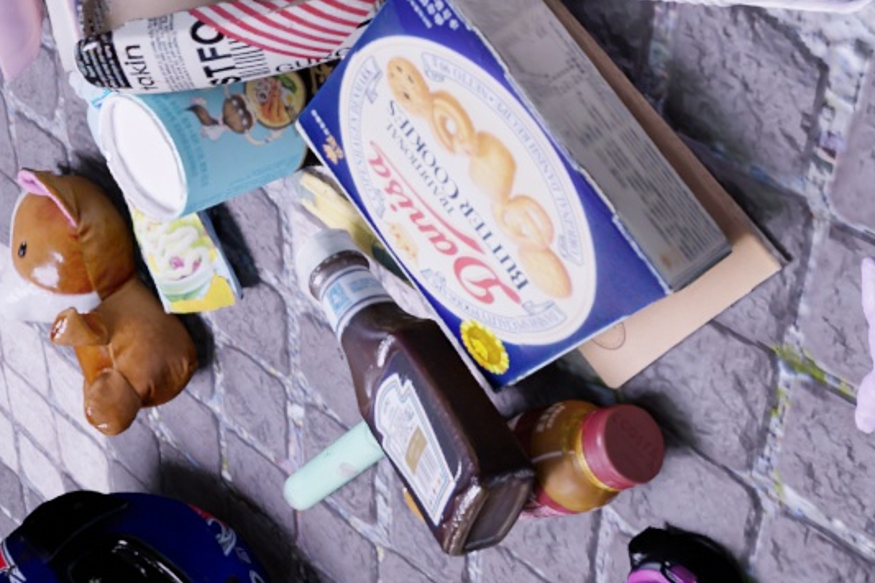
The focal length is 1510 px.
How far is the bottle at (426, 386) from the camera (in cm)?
81.7
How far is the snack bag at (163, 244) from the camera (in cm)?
102.8
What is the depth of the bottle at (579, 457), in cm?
81.0
